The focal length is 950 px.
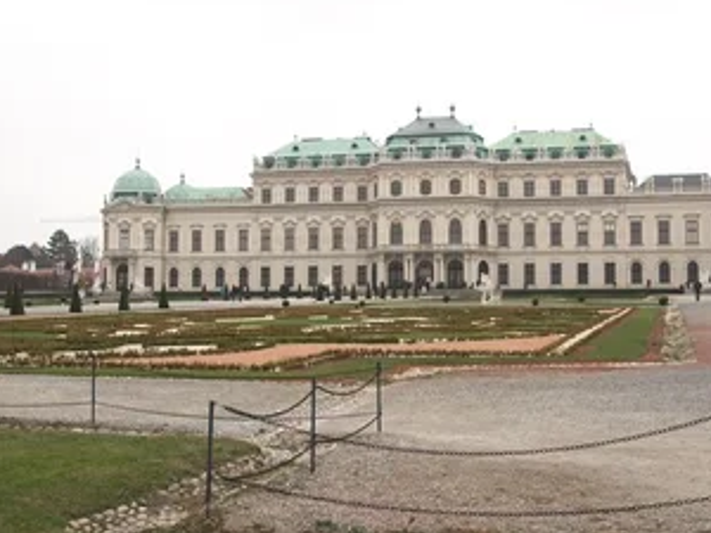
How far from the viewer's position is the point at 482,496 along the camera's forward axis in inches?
316

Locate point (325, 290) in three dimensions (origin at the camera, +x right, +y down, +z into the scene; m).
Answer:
(-2.26, 1.81, 71.76)

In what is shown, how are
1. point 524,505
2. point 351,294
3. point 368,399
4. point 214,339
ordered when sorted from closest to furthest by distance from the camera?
1. point 524,505
2. point 368,399
3. point 214,339
4. point 351,294

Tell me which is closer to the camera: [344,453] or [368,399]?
[344,453]

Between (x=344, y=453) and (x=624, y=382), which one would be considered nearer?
(x=344, y=453)

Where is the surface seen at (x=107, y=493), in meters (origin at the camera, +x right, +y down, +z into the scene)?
(-2.07, 1.90, 7.87)

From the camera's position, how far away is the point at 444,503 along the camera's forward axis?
25.7ft

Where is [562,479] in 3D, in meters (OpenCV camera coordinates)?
(1.87, 1.93, 8.62)

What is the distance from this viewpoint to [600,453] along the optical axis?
32.2 ft

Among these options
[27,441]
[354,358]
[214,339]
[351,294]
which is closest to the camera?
[27,441]

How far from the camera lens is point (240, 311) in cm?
4565

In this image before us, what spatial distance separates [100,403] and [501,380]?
684cm

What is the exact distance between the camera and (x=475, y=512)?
7401mm

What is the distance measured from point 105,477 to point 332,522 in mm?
2215

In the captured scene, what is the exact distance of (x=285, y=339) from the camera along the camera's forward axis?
81.6ft

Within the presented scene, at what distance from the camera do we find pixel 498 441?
34.5ft

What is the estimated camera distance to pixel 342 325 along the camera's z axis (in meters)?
31.2

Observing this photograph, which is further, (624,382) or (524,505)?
(624,382)

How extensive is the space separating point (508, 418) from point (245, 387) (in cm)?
479

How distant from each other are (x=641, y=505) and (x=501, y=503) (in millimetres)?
1091

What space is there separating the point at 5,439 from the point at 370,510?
4.48m

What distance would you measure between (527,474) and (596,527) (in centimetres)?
173

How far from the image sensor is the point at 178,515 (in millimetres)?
7545
